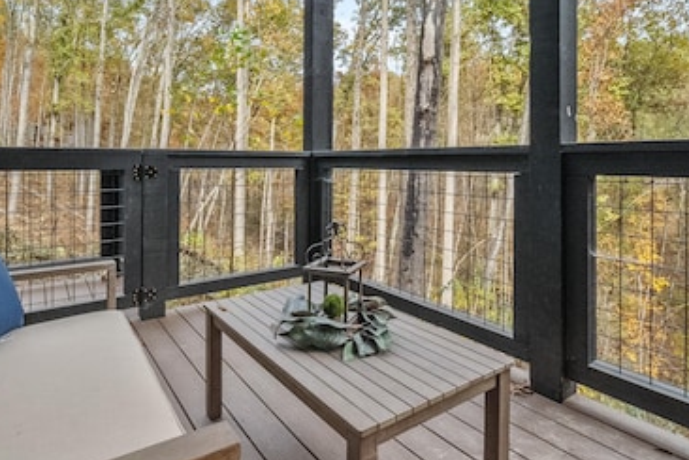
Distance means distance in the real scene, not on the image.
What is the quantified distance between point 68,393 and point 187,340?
4.56ft

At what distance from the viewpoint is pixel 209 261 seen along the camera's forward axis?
3903 millimetres

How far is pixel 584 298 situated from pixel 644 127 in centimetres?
351

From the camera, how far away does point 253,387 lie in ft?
6.94

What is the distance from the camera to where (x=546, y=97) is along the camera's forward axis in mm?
1922

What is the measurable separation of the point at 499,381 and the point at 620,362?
0.88 m

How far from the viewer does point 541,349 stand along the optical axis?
6.80 ft

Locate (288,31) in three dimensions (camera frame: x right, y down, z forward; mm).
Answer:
(-746, -2680, 5934)

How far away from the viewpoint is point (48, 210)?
3239 millimetres

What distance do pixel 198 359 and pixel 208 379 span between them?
21.4 inches

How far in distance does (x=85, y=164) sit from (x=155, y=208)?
460 millimetres

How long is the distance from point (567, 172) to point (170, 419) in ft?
5.53

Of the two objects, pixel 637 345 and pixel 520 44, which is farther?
pixel 520 44

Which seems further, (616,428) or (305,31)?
(305,31)

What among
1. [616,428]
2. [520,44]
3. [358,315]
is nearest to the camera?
[358,315]

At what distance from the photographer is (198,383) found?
7.14 ft

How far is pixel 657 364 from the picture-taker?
2568mm

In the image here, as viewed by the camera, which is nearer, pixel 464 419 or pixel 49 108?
pixel 464 419

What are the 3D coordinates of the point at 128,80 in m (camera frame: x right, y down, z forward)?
(-2.89, -2.03, 6.00)

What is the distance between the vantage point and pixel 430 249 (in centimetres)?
554

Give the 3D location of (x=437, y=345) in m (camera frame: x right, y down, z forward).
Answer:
(0.29, 0.35, 1.51)

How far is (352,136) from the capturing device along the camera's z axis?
22.6 feet

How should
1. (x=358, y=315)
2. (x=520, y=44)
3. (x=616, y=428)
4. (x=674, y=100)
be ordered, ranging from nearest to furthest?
(x=358, y=315) → (x=616, y=428) → (x=674, y=100) → (x=520, y=44)
